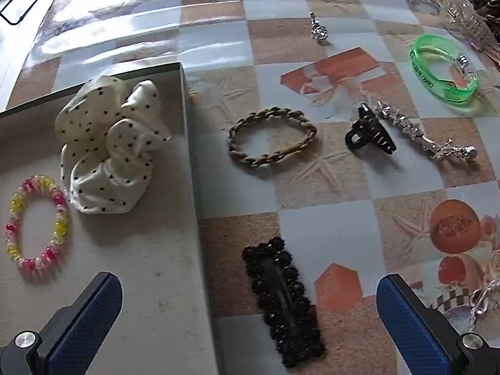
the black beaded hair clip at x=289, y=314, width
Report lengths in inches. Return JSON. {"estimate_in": 1.1}
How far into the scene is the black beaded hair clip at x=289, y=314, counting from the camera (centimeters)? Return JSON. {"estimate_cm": 17.0}
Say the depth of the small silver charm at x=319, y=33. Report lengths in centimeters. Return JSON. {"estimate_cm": 25.6}
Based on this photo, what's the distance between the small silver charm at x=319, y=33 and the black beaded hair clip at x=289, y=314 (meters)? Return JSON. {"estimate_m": 0.241}
